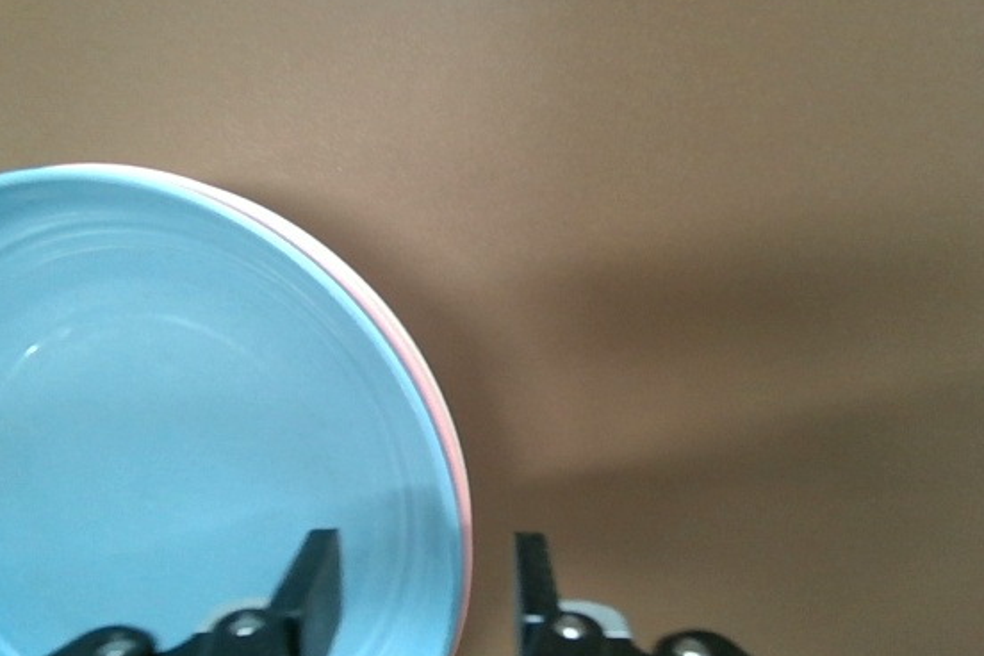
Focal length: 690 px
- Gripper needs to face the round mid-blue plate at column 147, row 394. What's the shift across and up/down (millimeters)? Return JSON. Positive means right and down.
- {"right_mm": -92, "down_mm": -31}
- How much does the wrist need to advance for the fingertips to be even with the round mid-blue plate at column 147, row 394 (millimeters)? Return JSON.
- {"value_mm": 56}
